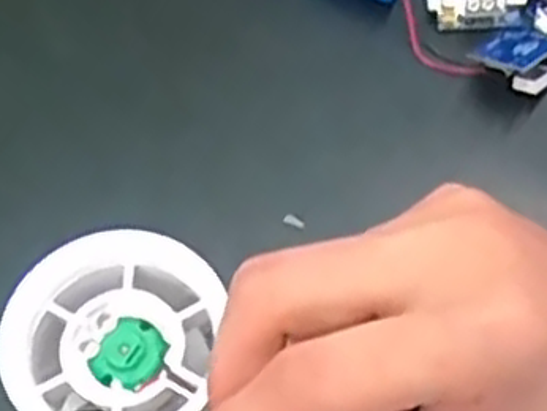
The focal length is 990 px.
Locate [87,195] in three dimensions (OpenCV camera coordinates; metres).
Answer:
(-0.060, -0.003, 0.329)

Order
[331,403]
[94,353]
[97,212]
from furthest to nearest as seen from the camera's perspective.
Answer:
1. [97,212]
2. [94,353]
3. [331,403]

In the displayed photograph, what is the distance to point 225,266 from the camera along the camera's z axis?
319 millimetres

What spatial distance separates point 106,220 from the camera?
1.063 ft

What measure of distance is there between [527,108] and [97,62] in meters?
0.148

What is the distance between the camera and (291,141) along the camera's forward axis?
0.338 metres

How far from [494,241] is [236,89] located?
6.18 inches

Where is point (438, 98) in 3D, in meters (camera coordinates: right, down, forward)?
(0.057, -0.036, 0.341)

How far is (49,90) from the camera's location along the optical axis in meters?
0.347

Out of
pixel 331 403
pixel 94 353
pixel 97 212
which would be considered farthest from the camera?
pixel 97 212

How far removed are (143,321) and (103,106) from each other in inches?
4.33

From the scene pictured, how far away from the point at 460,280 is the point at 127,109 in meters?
0.174

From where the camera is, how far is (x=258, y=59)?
1.159ft

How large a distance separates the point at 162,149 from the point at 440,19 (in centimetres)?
10.6

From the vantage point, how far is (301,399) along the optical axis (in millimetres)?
198

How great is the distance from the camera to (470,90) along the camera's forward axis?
1.111ft

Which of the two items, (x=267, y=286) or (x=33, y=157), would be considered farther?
(x=33, y=157)

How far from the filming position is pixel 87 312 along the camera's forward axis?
258mm

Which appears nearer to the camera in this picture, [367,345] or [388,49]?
[367,345]

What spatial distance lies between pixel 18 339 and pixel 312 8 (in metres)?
0.169

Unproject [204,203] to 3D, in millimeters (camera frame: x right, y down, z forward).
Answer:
(-22, 0, 328)

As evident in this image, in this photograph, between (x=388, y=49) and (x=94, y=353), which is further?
(x=388, y=49)

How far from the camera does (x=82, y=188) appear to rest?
33.0 centimetres
